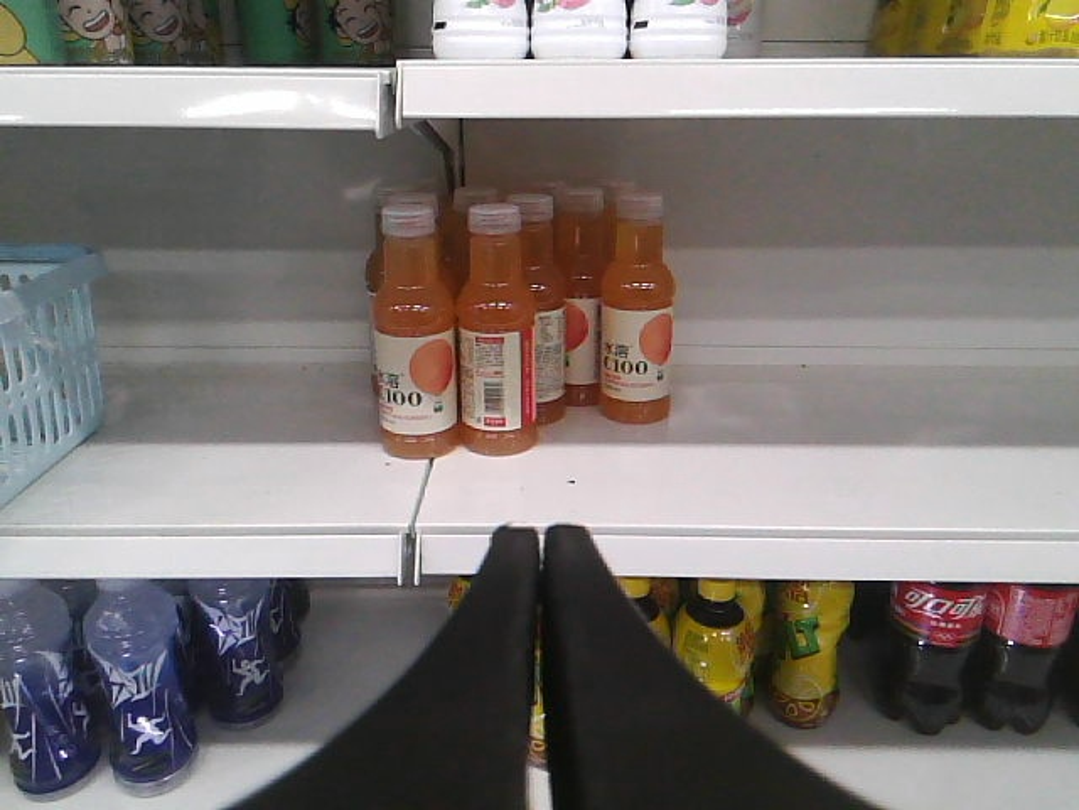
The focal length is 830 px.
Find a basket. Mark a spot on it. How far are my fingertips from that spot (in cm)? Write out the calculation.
Where the fingertips would meet: pixel (535, 588), depth: about 12.0 cm
Basket: pixel (51, 370), depth: about 63.5 cm
Ahead = object depth - fingertip depth = 63.5 - 12.0 = 51.5 cm
Right of the fingertips: about -36.4 cm
Down from the fingertips: about -3.8 cm
Total distance = sqrt(ahead^2 + right^2 + down^2) = sqrt(51.5^2 + (-36.4)^2 + (-3.8)^2) = 63.2 cm
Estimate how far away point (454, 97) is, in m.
0.459
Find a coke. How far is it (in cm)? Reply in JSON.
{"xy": [934, 616], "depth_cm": 74.3}
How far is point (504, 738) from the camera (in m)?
0.068
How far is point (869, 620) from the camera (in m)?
0.849
